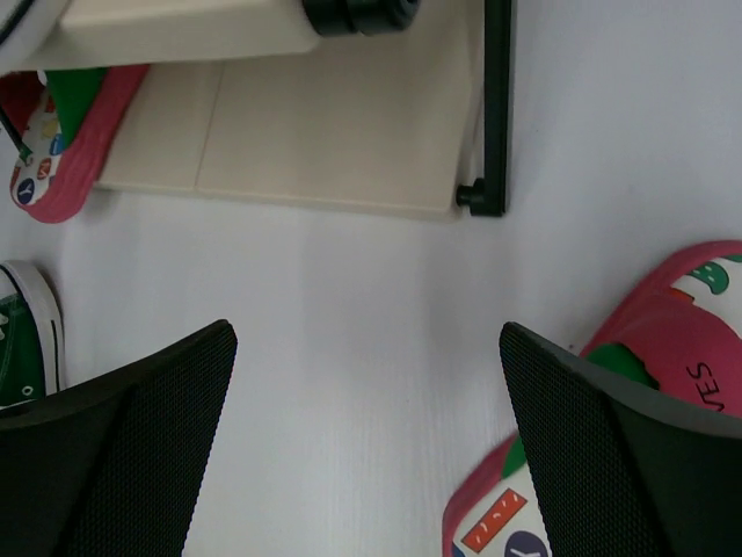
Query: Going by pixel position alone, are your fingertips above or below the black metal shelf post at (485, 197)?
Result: below
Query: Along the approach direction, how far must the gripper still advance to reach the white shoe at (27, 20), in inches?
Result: 2.7 inches
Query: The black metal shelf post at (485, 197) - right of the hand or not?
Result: yes
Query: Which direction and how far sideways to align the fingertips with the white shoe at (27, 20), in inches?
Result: left 4.1 inches
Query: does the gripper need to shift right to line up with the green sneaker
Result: no
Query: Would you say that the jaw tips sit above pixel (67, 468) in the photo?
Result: yes
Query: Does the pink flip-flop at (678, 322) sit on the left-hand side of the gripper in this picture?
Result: no
